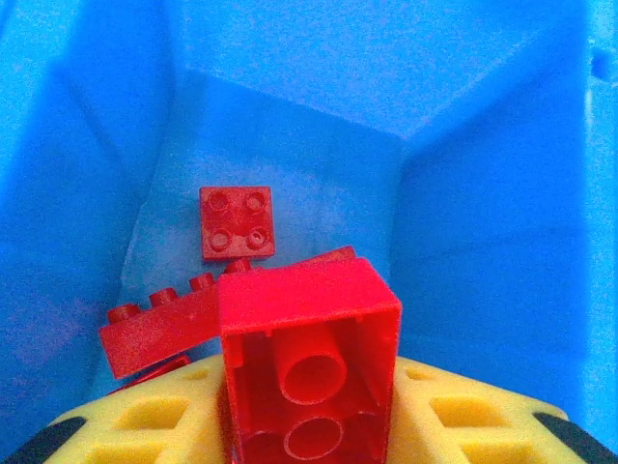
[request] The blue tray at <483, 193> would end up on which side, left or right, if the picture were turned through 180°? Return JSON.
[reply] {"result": "left"}
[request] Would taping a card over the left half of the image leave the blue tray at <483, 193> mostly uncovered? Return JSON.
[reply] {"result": "yes"}
